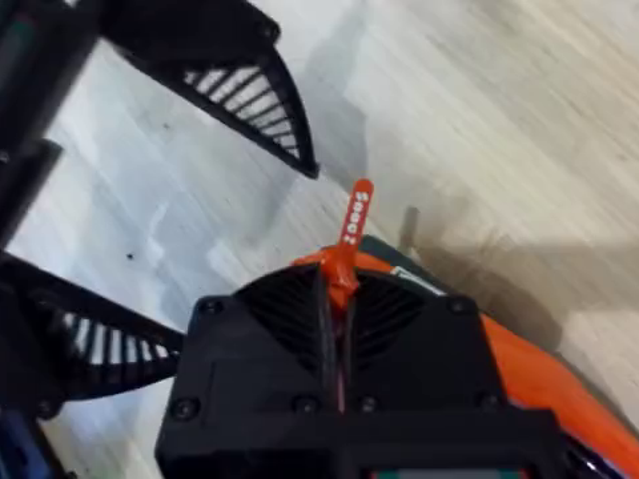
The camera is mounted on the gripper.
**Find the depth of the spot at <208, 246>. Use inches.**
The spot at <208, 246> sits about 13.0 in away.

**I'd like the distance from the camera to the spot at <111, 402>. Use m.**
Looks like 0.344 m.

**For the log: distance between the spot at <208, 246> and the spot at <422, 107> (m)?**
The distance is about 0.166 m.

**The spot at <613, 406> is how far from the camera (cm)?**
About 25.1 cm.

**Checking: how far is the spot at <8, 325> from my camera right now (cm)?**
Around 17.8 cm.

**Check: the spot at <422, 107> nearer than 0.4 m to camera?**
yes

